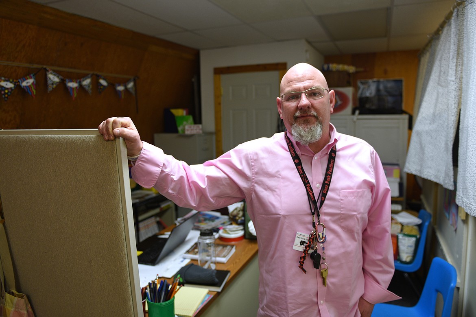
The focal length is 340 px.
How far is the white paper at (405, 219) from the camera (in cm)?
312.9
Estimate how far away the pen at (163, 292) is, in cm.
136.6
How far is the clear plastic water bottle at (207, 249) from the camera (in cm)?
199.3
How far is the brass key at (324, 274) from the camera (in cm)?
132.3
